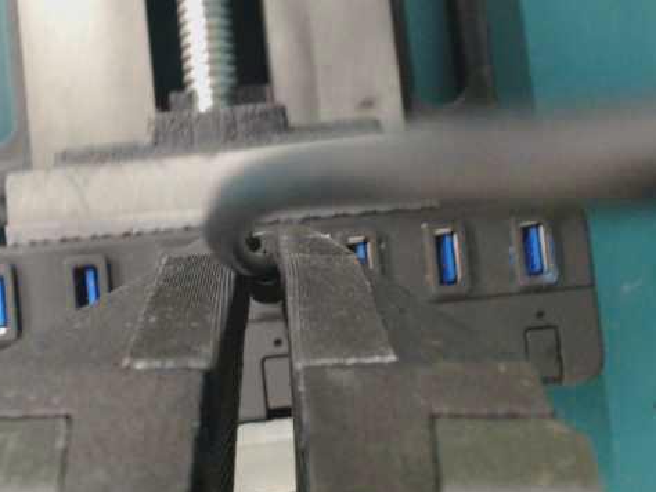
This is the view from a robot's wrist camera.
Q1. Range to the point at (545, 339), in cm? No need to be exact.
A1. 21 cm.

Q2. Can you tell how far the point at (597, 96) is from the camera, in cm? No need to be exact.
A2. 28 cm.

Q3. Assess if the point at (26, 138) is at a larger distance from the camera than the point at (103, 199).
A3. Yes.

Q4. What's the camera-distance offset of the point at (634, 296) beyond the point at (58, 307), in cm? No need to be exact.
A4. 7 cm.

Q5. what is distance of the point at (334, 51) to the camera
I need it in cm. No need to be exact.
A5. 24 cm.

